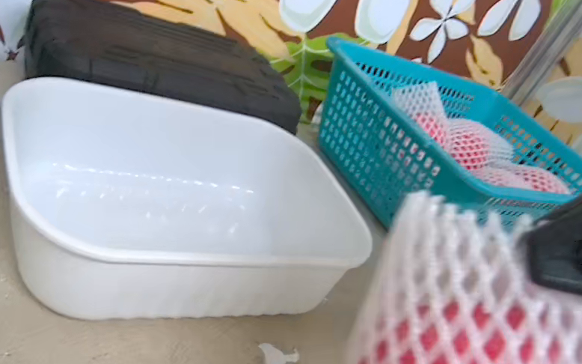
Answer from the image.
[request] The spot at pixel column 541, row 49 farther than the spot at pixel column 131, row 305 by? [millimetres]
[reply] 572 millimetres
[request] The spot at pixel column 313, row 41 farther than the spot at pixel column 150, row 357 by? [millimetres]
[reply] 376 millimetres
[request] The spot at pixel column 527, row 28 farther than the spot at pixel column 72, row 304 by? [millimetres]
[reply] 564 millimetres
